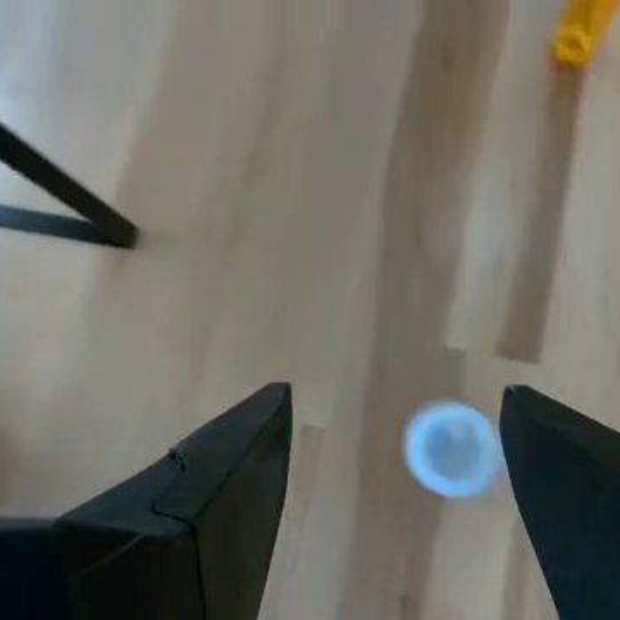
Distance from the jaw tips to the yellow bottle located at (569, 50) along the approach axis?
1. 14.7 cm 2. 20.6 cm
2.
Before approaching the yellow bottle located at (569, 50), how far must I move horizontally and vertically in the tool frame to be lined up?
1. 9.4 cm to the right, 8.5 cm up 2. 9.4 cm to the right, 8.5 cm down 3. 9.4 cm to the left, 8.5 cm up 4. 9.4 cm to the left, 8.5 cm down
1.
